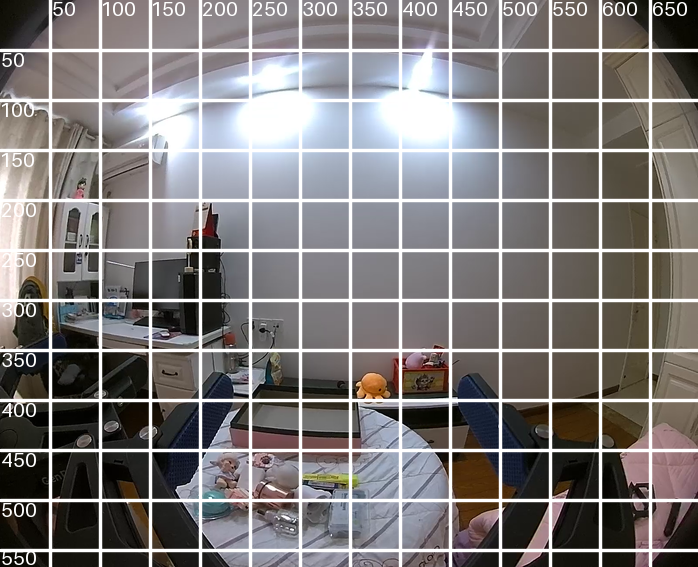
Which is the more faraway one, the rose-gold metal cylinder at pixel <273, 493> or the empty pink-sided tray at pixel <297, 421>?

The empty pink-sided tray

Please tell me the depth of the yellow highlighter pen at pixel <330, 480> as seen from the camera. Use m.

Around 0.39 m

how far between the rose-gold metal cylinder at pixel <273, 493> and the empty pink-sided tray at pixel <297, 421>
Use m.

Around 0.30 m

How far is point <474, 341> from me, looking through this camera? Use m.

Around 1.68 m

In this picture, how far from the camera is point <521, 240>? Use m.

Around 1.63 m

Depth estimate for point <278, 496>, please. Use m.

Around 0.32 m

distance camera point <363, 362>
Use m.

Around 1.71 m

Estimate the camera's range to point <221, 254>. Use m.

Around 1.69 m

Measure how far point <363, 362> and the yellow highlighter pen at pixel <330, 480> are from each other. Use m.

Around 1.32 m

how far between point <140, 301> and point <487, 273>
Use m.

Around 2.48 m

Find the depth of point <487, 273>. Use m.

Around 1.65 m

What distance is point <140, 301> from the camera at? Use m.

Around 1.57 m

